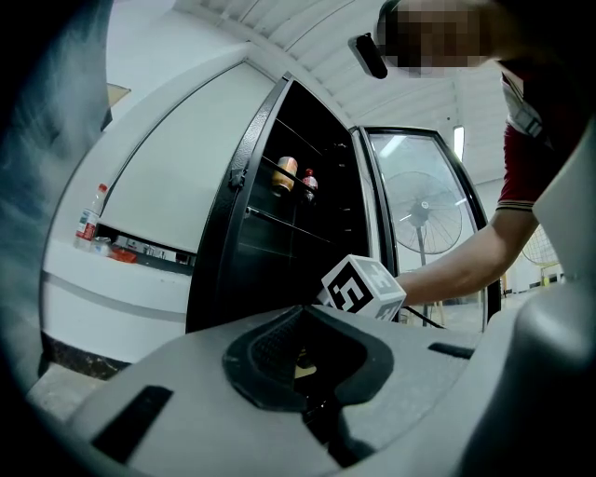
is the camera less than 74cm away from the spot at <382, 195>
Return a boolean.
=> true
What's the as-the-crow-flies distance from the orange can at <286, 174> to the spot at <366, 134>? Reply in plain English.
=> Close to 42.2cm.
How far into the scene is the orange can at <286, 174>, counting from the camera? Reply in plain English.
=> About 31.0cm from the camera.
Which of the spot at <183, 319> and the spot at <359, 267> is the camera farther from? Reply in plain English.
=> The spot at <183, 319> is the more distant one.
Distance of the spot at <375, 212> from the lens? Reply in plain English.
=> 37.5cm.
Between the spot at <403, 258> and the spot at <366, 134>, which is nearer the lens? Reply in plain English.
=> The spot at <403, 258> is the nearer one.
